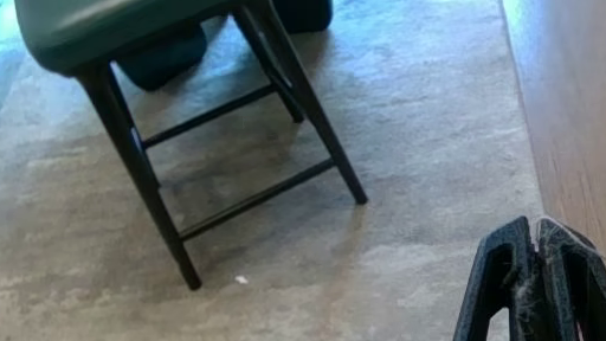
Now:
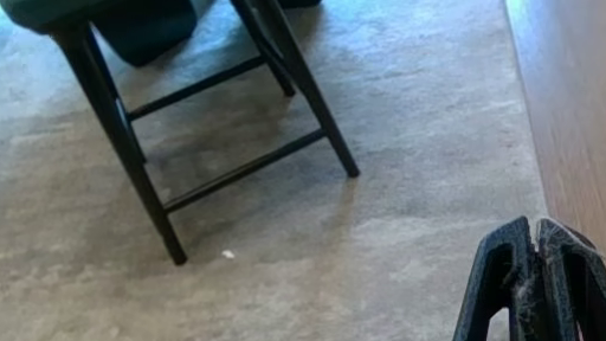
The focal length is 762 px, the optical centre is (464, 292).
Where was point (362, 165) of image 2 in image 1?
[370, 191]
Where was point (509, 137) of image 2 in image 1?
[512, 165]
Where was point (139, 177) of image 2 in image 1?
[154, 204]
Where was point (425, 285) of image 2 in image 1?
[432, 311]
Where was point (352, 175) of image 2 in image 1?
[360, 202]
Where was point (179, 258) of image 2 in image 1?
[193, 283]
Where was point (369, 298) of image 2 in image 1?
[378, 324]
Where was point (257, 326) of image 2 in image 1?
out of view
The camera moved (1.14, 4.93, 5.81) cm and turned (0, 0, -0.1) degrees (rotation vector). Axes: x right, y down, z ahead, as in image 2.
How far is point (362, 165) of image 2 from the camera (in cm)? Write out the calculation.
In image 1: (370, 191)
Lens distortion: small
Corrected for the turn = (370, 191) rotated by (0, 0, 0.1) degrees = (370, 191)
Shift in y = 191 − 165 = 26 px
Pixels from centre = 191 − 292 = -101 px
Depth = (focal length × move down − pixels from centre × move ahead) ÷ shift = (762 × 4.93 − (-101) × 5.81) ÷ 26 = (3756.66 − (-586.81)) ÷ 26 = 4343.47 ÷ 26 = 167.1 cm
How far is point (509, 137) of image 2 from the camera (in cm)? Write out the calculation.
In image 1: (512, 165)
Lens distortion: small
Corrected for the turn = (512, 165) rotated by (0, 0, 0.1) degrees = (512, 165)
Shift in y = 165 − 137 = 28 px
Pixels from centre = 165 − 292 = -127 px
Depth = (focal length × move down − pixels from centre × move ahead) ÷ shift = (762 × 4.93 − (-127) × 5.81) ÷ 28 = (3756.66 − (-737.87)) ÷ 28 = 4494.53 ÷ 28 = 160.5 cm
